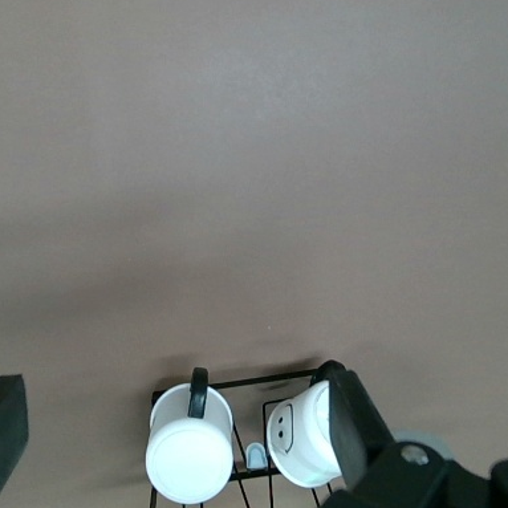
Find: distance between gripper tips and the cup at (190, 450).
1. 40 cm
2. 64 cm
1

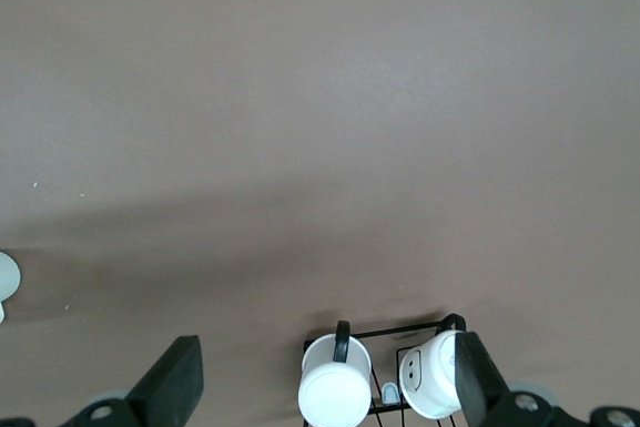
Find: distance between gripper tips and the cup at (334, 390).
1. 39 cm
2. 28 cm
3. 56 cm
1

